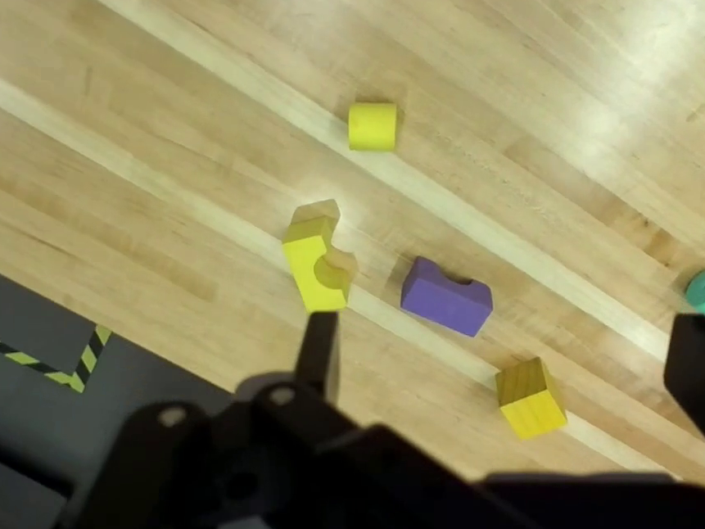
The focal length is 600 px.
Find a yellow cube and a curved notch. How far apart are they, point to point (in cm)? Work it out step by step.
Yellow cube: pixel (531, 400), depth ≈ 57.5 cm
Curved notch: pixel (446, 298), depth ≈ 53.1 cm
Offset across the image ≈ 13.1 cm
Depth offset = 57.5 - 53.1 = 4.4 cm
Distance = sqrt(offset across the image^2 + depth offset^2) = sqrt(13.1^2 + 4.4^2) = 13.8 cm
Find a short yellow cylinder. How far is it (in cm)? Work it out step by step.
Position in the image: (372, 127)
Edge pixels: (348, 126), (398, 126)
Size in pixels = 398 - 348 = 50 px
True size ≈ 3.8 cm
Distance = focal length * true size / size in pixels = 600 * 3.8 / 50 = 45.6 cm
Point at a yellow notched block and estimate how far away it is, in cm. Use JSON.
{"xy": [314, 264], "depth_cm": 52.6}
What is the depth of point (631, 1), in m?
0.441
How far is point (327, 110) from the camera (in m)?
0.488
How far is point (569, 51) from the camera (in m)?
0.460
